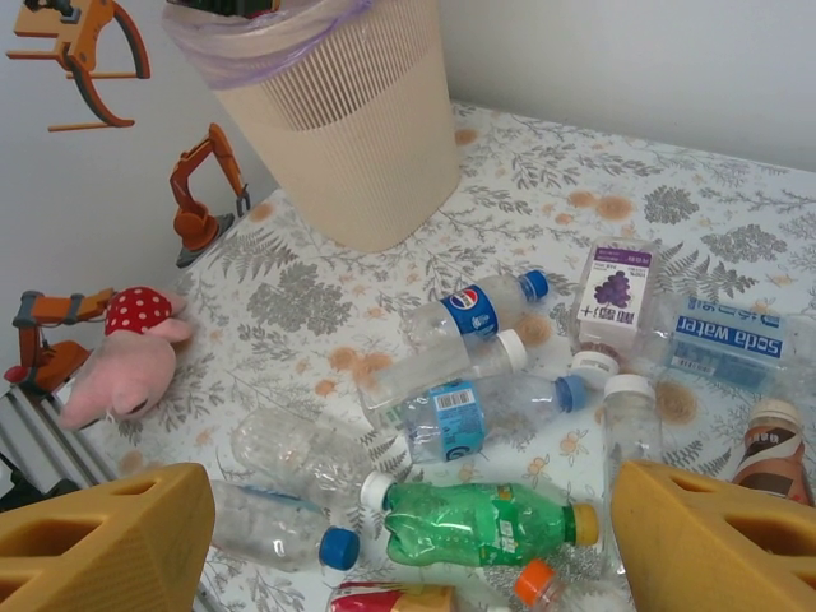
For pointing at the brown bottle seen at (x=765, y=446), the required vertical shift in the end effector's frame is down.
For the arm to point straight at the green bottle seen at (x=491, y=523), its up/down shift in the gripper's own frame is 9.3 inches down.
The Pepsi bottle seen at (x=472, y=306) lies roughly 15.9 inches from the fingertips.
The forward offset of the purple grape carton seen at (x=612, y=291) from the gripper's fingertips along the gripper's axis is 14.4 inches.
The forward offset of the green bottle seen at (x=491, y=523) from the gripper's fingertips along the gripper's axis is 7.5 inches.
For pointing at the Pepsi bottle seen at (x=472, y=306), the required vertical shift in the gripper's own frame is down.
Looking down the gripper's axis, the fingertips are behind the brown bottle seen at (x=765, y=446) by 8.5 inches.
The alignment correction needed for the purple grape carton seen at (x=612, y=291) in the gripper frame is 7.6 inches right and 5.0 inches down.
